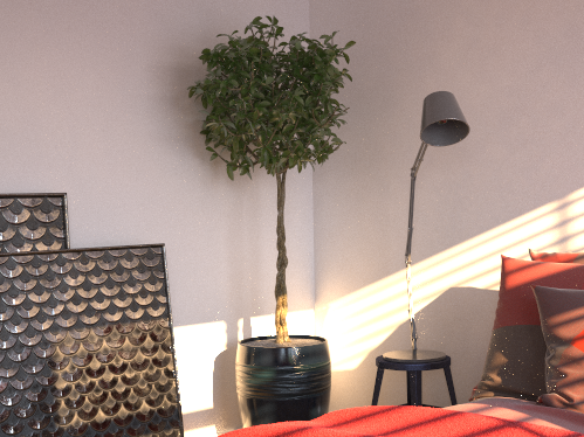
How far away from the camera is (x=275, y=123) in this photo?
4.71 meters

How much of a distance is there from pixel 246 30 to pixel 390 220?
1.13 meters

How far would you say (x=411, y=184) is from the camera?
4.54 metres

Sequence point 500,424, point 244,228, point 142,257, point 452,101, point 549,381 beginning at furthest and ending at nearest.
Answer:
point 244,228
point 142,257
point 452,101
point 549,381
point 500,424

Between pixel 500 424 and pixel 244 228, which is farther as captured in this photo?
pixel 244 228

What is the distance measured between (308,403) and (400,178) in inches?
46.0

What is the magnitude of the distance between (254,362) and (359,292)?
0.81 metres

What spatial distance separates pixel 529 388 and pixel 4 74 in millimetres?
2390

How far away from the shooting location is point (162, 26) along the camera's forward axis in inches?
187

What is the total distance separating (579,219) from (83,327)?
6.83 feet

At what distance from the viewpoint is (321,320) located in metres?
5.38

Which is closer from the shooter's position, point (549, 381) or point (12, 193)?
point (549, 381)

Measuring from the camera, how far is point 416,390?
439 centimetres

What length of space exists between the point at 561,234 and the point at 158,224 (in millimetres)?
1786

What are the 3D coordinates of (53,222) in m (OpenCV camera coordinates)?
(-0.97, 0.02, 4.27)

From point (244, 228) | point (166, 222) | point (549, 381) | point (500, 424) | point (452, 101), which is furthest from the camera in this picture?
point (244, 228)

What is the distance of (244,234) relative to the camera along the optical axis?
508 centimetres

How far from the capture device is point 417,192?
16.0ft

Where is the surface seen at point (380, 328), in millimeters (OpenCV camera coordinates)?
(438, 544, 5073)

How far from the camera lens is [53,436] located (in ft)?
13.4

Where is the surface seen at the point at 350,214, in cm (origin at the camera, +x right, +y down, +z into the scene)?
(30, -2, 520)

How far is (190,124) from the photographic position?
4.85m

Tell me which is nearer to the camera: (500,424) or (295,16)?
(500,424)
